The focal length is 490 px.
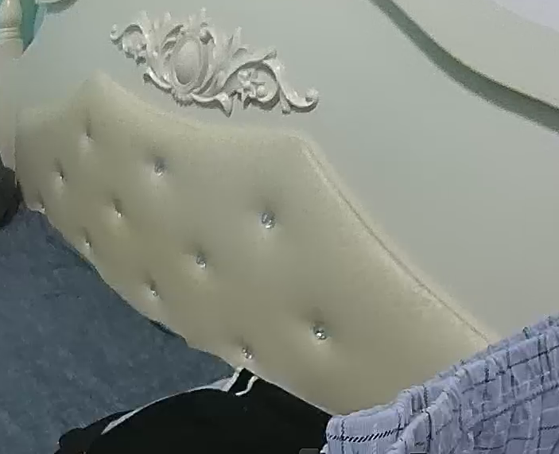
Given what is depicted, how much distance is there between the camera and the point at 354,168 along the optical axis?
1.599ft

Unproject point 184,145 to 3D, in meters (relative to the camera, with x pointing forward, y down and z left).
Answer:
(0.617, -0.107, 0.122)

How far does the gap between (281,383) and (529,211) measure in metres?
0.38

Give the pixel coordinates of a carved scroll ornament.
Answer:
(192,63)

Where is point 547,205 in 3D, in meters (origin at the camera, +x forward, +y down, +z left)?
(0.373, -0.027, -0.223)

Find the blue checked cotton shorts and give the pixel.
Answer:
(527, 421)

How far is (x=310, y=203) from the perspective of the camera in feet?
1.69

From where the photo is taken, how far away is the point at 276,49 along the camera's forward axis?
51.1cm

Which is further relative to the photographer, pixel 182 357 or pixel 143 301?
pixel 143 301

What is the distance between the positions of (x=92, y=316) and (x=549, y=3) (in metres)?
0.74

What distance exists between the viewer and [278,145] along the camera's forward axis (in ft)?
1.73

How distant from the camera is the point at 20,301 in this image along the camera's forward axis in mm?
739

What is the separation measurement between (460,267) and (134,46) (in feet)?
1.74

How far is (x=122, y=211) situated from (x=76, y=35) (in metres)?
0.33

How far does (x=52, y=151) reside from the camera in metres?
0.85

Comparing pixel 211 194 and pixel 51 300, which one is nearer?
pixel 211 194

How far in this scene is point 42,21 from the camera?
2.722 ft

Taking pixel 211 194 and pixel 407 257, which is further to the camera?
pixel 211 194

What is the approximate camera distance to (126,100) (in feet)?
2.24
